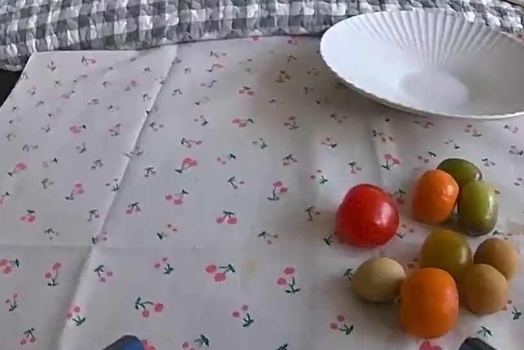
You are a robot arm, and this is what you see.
The white ribbed plate seen at [430, 63] to the cherry-print cloth seen at [160, 195], how far? Measure in centimetres. ~28.9 cm
the red tomato seen at [366, 216] broader than 2 cm Yep
Tell me the distance between the camera and the red tomato seen at [366, 216]. Measure in centimetres. The depth is 27.4 cm.
